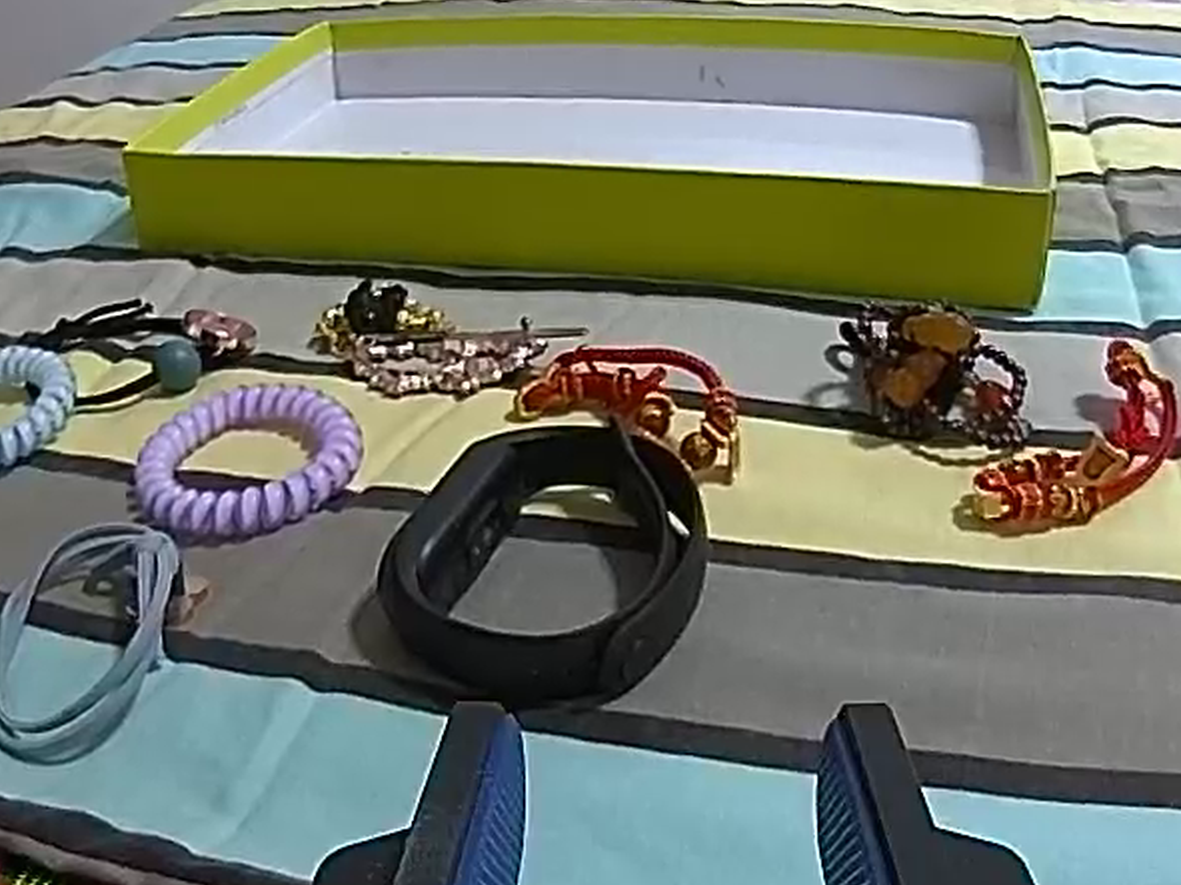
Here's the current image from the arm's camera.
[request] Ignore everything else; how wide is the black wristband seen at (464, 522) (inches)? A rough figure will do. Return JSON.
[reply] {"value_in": 2}
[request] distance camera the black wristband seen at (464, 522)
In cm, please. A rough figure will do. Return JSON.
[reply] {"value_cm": 23}
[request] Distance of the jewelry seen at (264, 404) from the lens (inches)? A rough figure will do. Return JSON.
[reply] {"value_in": 11}
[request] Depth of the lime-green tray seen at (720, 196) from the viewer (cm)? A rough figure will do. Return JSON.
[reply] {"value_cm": 32}
